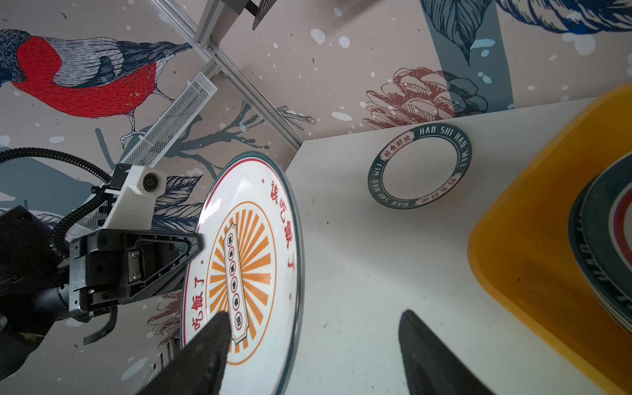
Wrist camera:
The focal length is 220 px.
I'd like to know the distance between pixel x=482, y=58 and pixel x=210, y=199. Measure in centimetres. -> 43.1 centimeters
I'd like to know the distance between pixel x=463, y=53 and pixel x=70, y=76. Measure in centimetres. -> 81.6 centimeters
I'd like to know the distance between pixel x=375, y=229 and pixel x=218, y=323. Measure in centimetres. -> 34.7 centimeters
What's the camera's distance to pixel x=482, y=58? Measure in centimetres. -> 34.1 centimeters
